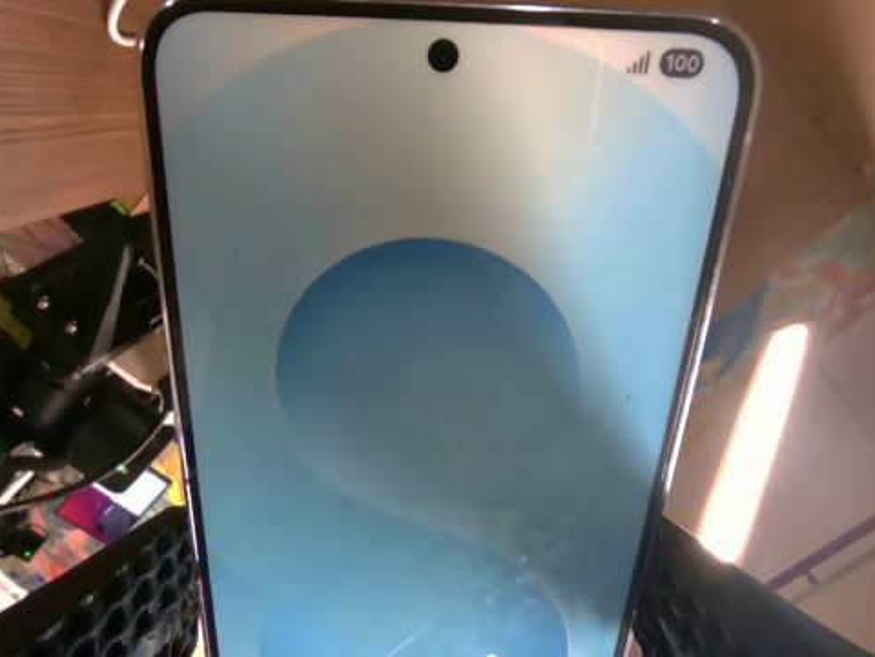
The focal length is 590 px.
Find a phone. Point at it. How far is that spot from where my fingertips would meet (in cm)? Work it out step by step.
Where the fingertips would meet: at (423, 540), depth ≈ 9.5 cm
Phone: at (442, 172), depth ≈ 7.0 cm
Ahead = object depth - fingertip depth = 7.0 - 9.5 = -2.5 cm
Right of the fingertips ≈ 0.2 cm
Down from the fingertips ≈ -5.2 cm
Total distance = √(ahead² + right² + down²) = √((-2.5)² + 0.2² + (-5.2)²) = 5.8 cm
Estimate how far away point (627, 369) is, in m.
0.077
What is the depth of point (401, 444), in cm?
8.3
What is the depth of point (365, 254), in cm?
7.3
